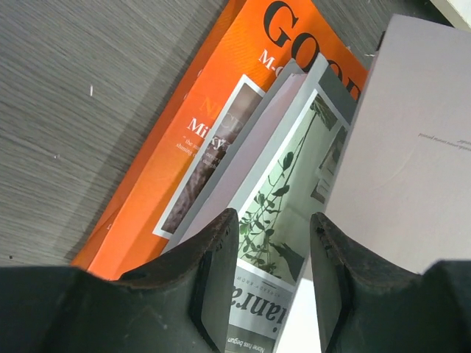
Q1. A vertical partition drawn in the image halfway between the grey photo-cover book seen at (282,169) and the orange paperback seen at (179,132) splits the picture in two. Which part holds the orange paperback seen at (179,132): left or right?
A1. left

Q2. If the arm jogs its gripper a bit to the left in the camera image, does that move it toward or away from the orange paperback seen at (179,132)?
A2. toward

